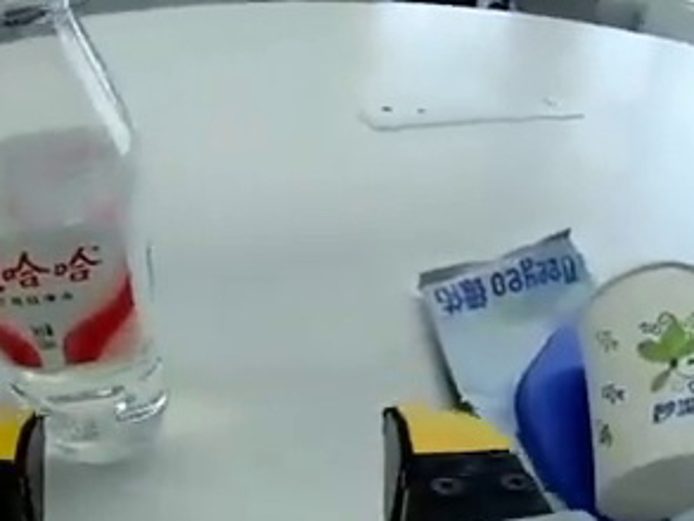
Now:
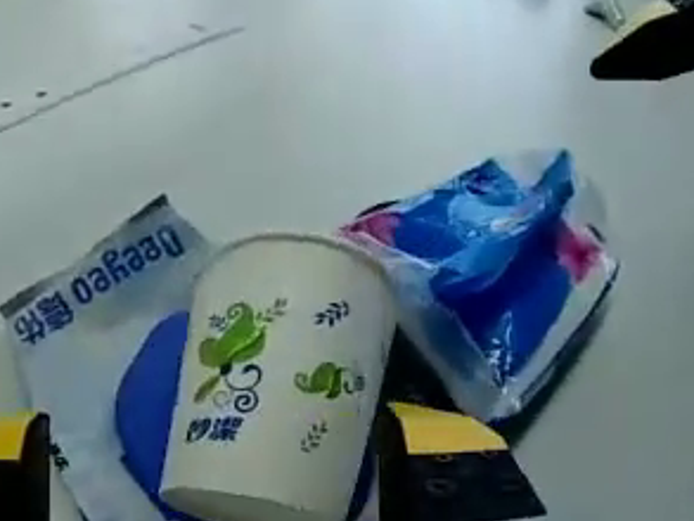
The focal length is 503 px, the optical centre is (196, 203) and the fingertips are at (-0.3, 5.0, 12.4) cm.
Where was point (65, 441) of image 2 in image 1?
[475, 404]
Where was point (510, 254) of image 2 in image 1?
out of view
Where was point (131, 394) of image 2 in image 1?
[534, 382]
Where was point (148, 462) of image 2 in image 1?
[547, 441]
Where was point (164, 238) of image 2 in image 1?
[566, 264]
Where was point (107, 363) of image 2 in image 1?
[515, 351]
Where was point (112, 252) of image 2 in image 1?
[528, 260]
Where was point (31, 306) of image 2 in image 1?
[453, 282]
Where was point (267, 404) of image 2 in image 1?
out of view
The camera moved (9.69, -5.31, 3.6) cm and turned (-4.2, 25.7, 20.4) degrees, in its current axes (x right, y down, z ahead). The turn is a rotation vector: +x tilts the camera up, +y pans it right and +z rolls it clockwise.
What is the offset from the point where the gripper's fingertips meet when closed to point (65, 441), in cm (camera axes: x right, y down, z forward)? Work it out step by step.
Same point in image 1: (475, 404)
Lens distortion: too large to triangulate
Depth ≈ 17.2 cm
Right of the camera ≈ -5.0 cm
Down from the camera ≈ 9.1 cm
Offset = (right, down, depth) − fingertips = (-5.0, 9.1, 17.2) − (-0.3, 5.0, 12.4) = (-4.7, 4.1, 4.8) cm
Would closing now pinch that exact spot? no
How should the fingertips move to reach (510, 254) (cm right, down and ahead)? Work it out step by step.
Same point in image 1: out of view, so can't triangulate
Depth ≈ 17.1 cm
Right of the camera ≈ 12.5 cm
Down from the camera ≈ 2.0 cm
Offset = (right, down, depth) − fingertips = (12.5, 2.0, 17.1) − (-0.3, 5.0, 12.4) = (12.8, -3.0, 4.7) cm
Would closing now pinch that exact spot? no
